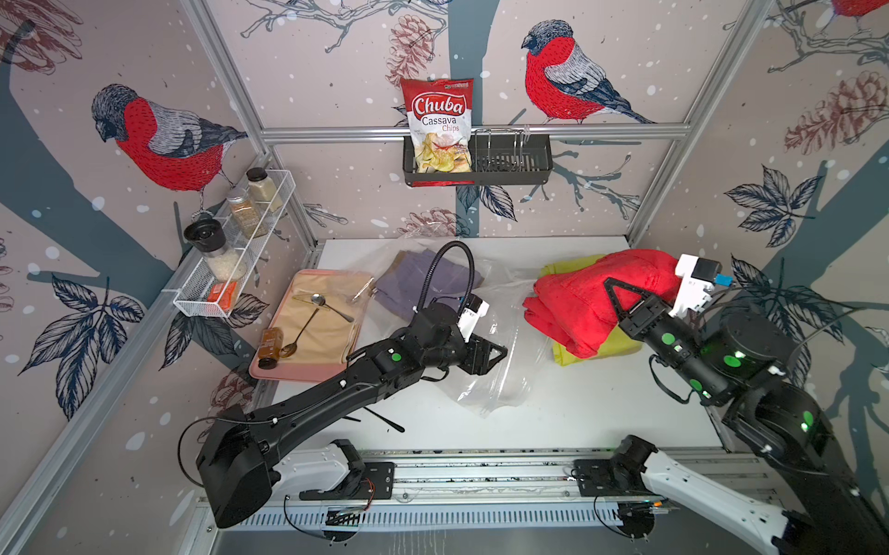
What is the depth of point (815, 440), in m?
0.39
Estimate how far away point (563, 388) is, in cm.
88.2
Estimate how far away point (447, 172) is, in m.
0.89
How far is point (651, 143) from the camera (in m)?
1.01
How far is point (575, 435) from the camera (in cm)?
81.6
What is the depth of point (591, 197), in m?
1.17
